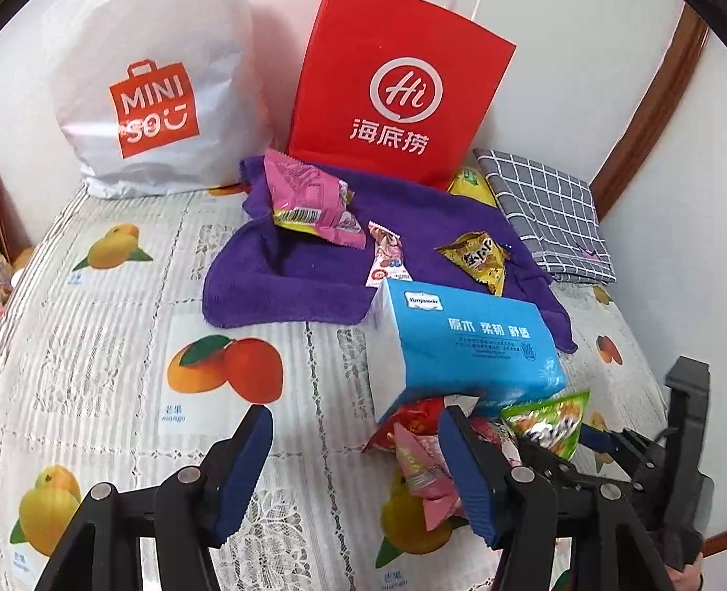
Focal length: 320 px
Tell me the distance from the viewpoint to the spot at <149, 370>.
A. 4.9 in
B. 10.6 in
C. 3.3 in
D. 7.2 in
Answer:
D. 7.2 in
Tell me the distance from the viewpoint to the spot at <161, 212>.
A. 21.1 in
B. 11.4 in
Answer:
B. 11.4 in
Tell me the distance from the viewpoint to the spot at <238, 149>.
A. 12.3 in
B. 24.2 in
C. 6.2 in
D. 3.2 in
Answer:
A. 12.3 in
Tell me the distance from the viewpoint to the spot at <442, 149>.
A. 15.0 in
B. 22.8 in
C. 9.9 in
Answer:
A. 15.0 in
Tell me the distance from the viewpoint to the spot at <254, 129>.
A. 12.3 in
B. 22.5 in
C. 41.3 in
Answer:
A. 12.3 in
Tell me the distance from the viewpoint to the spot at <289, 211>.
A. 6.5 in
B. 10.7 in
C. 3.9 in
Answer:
B. 10.7 in
